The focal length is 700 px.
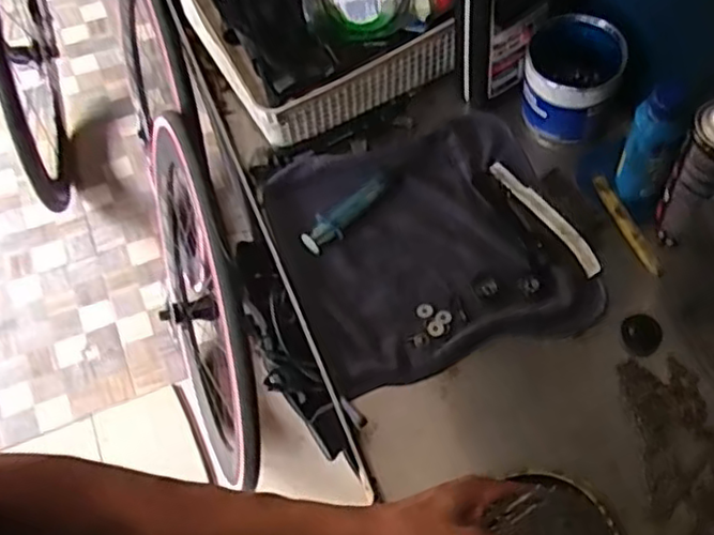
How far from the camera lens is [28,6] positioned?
5.554ft

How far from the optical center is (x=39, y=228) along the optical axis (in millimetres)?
1844

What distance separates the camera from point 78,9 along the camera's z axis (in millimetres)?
2239

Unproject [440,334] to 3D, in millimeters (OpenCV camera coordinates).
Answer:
(79, 63, 655)

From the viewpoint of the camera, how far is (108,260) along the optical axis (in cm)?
178.5

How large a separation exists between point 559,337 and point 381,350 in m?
0.167

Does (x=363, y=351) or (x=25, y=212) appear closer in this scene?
(x=363, y=351)

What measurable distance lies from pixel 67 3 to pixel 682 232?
6.846ft

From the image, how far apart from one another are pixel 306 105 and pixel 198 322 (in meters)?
0.678

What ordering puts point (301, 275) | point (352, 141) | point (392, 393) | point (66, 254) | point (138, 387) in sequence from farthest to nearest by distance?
1. point (66, 254)
2. point (138, 387)
3. point (352, 141)
4. point (301, 275)
5. point (392, 393)

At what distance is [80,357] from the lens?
1.650 meters

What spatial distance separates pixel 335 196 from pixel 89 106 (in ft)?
5.026

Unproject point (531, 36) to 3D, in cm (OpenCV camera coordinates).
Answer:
(18.3, -23.9, 73.3)

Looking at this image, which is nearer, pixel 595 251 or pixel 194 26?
pixel 595 251

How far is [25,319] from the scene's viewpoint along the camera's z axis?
1.696m

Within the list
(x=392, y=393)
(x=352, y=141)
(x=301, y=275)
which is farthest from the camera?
(x=352, y=141)

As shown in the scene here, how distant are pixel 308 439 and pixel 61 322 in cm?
65.4

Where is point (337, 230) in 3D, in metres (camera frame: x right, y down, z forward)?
(-0.017, -0.035, 0.717)

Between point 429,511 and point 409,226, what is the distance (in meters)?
0.345

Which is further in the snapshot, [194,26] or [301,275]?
[194,26]

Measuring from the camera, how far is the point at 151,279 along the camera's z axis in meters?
1.756

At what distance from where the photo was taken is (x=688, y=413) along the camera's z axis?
1.929 ft

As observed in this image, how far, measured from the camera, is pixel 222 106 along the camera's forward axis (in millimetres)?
838
